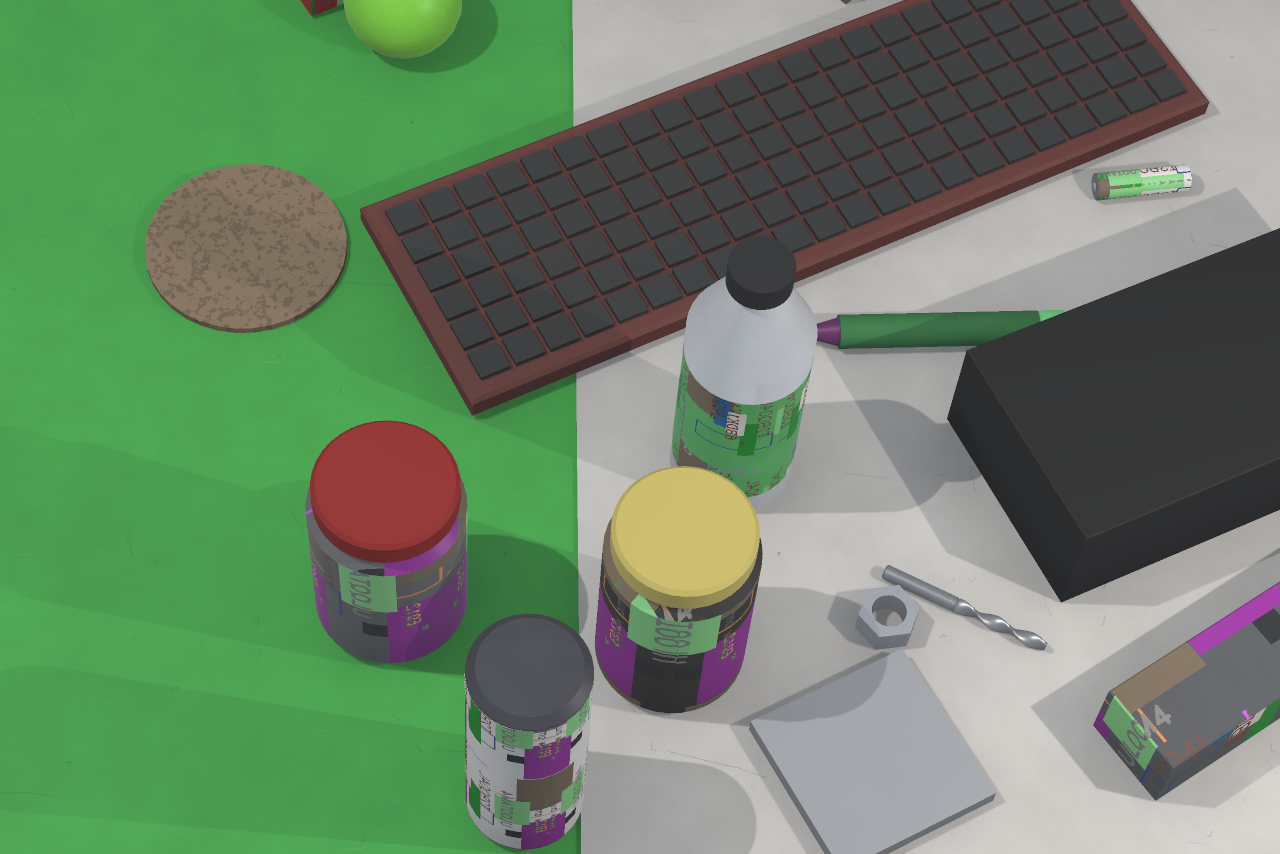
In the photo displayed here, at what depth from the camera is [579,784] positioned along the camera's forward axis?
116.8 cm

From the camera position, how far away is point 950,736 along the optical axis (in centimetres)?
122.9

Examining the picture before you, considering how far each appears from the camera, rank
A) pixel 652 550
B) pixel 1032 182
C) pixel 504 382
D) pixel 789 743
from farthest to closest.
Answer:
pixel 1032 182
pixel 504 382
pixel 789 743
pixel 652 550

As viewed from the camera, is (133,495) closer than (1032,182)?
Yes

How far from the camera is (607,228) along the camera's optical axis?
135.7 cm

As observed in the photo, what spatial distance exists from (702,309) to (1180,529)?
0.849 ft

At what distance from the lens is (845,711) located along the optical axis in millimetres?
1233

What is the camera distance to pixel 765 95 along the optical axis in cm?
141.0

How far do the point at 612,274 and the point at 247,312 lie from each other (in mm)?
183

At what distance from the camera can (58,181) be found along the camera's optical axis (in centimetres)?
137.7

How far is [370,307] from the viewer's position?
1.347 meters

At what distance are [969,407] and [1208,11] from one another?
1.053ft

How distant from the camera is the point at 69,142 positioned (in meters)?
1.390

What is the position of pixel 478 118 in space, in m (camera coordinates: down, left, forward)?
(-0.162, 0.085, 1.412)

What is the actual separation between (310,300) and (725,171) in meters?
0.222

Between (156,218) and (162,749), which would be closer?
(162,749)

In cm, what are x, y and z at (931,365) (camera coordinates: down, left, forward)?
(-3.1, -14.6, 134.4)
